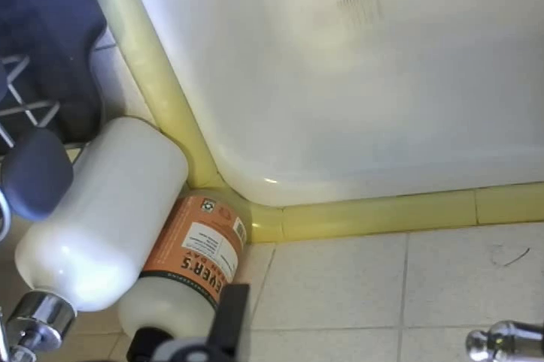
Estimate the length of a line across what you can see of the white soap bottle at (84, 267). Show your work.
Actual span ≈ 6.5 cm
Edge pixels: (30, 229), (123, 294)
Span in pixels = √((123 − 30)² + (294 − 229)²) = 113 px
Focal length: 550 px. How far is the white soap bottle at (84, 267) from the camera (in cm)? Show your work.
Distance from the camera = focal length × actual span ÷ span in pixels = 550 × 6.5 ÷ 113 = 31.6 cm
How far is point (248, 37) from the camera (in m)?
0.458
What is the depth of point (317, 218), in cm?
44.8
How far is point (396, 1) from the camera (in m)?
0.469
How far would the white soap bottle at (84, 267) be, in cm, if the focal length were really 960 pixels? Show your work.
Distance from the camera = focal length × actual span ÷ span in pixels = 960 × 6.5 ÷ 113 = 55.2 cm
